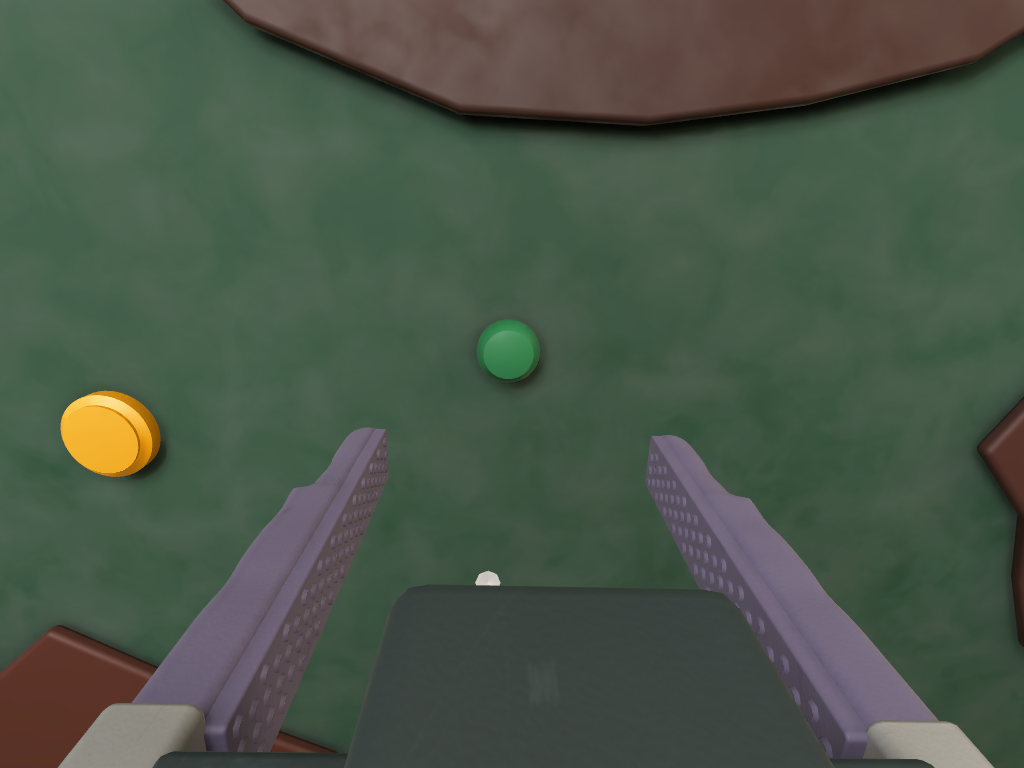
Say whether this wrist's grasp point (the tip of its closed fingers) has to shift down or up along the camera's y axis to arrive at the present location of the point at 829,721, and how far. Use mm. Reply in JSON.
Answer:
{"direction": "down", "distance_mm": 24}

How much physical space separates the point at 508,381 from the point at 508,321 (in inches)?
1.37

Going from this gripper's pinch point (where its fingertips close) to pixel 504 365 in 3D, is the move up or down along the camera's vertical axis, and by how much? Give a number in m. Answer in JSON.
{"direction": "up", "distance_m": 0.033}

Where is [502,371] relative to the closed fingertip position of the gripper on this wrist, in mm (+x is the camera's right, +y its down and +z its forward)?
(-7, -30, 135)

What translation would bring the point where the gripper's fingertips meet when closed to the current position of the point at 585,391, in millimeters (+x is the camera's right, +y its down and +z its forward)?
(42, -18, 153)

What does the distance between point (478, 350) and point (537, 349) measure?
3.3 cm

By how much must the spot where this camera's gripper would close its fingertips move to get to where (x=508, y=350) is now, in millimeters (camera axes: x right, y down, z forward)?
(-4, -41, 129)

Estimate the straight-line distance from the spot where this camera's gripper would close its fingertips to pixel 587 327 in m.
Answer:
0.157

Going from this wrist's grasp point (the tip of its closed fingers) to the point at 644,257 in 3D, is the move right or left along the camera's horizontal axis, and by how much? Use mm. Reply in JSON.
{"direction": "right", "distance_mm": 71}

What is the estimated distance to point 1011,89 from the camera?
0.899 feet

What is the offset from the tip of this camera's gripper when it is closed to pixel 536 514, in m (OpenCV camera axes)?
(0.014, 0.061, 0.178)

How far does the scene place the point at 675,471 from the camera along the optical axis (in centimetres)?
14.2

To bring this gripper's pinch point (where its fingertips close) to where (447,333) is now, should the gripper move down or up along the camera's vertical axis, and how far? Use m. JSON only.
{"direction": "up", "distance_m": 0.052}

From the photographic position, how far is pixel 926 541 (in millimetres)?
356

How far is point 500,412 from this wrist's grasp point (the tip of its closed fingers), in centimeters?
15.7

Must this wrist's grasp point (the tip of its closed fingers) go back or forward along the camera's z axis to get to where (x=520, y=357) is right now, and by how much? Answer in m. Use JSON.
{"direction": "forward", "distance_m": 0.131}

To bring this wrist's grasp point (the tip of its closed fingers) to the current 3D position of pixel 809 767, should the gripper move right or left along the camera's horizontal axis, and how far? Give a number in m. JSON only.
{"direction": "right", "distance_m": 0.016}

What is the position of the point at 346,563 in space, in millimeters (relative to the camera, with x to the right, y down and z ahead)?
(-38, 41, 123)

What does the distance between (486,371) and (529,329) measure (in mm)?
34

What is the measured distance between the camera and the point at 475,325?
0.307 m
